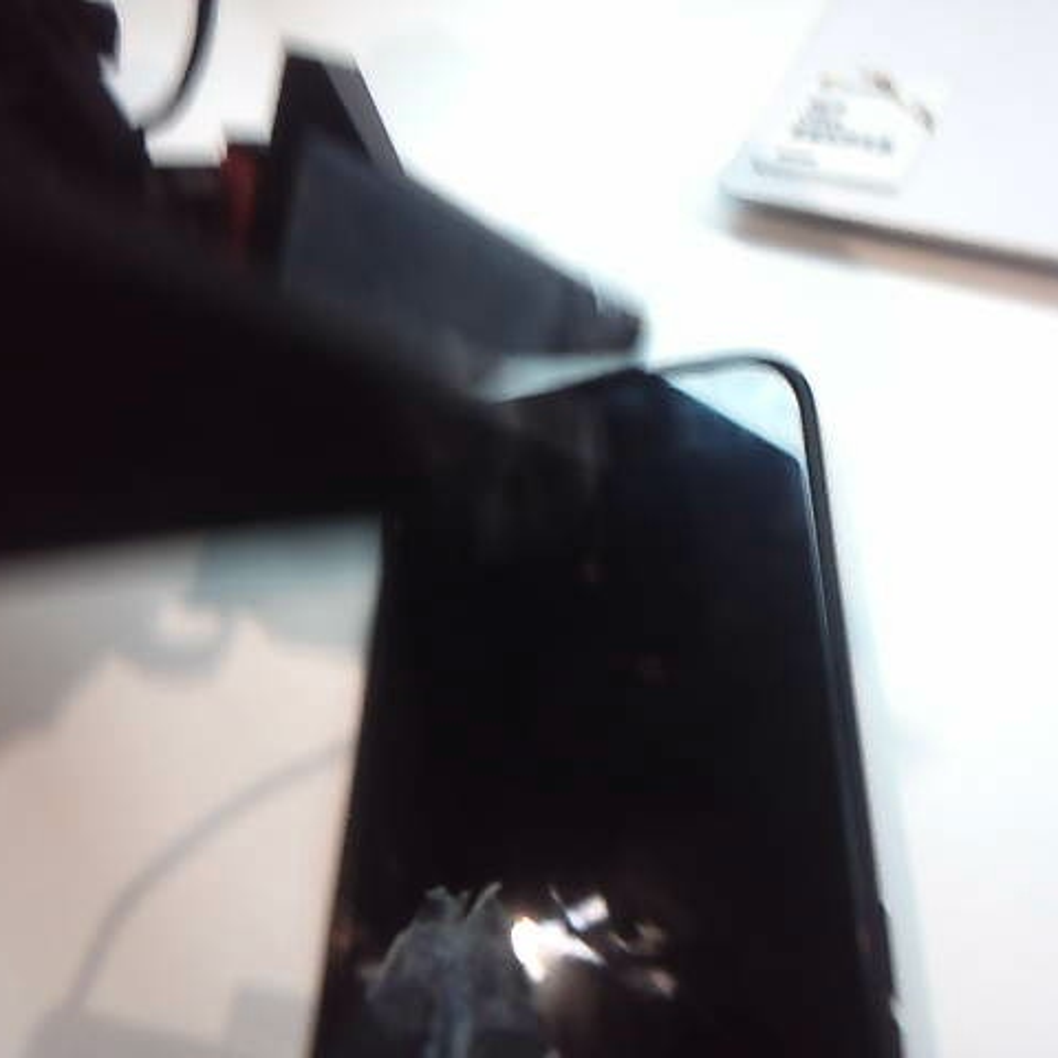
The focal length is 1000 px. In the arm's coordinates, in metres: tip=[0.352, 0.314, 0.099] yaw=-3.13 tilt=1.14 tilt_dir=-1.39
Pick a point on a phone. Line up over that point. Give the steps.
Phone: pixel (609, 847)
Going straight down, the gripper lands at: (617, 991)
Gap right in the picture ≈ -0.001 m
Gap up in the picture ≈ 0.019 m
Picture right, in the arm's axes = (cos(yaw), sin(yaw)) = (cos(-3.13), sin(-3.13)) = (-1.000, -0.012)
Picture up, in the arm's axes = (-sin(yaw), cos(yaw)) = (0.012, -1.000)
Move = gap right · picture right + gap up · picture up = -0.001 · (-1.000, -0.012) + 0.019 · (0.012, -1.000) = (0.001, -0.019) m
Target = tip + move = (0.352, 0.314) + (0.001, -0.019) = (0.353, 0.295) m
Distance to move = √(0.001² + (-0.019)²) = 0.019 m
Lined up to begin with (within 0.02 m)? 0.019 < 0.02, so yes
